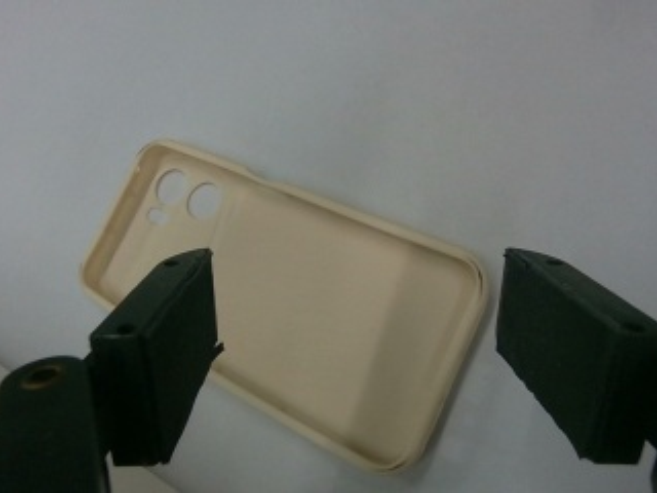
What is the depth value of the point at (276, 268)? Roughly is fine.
~18 cm
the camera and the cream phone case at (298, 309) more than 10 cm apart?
yep
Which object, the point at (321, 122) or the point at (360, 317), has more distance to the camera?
the point at (321, 122)
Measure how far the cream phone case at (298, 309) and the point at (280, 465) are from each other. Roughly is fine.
~6 cm
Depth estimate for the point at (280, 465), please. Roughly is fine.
~16 cm
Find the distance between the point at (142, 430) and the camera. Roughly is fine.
~7 cm
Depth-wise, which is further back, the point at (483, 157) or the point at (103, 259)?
the point at (103, 259)
